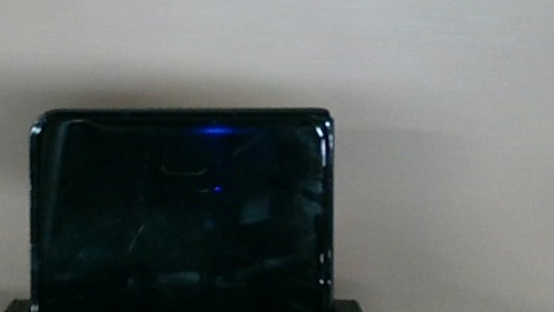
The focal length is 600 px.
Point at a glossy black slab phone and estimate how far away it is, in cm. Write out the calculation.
Location: (183, 222)
Edge pixels: (33, 285), (330, 283)
Size in pixels = sqrt((330 - 33)**2 + (285 - 283)**2) = 297 px
Physical size ~ 6.8 cm
Depth = focal length * physical size / size in pixels = 600 * 6.8 / 297 = 13.7 cm
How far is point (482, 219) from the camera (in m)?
0.184
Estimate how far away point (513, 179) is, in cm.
18.3
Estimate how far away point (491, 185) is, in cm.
18.3
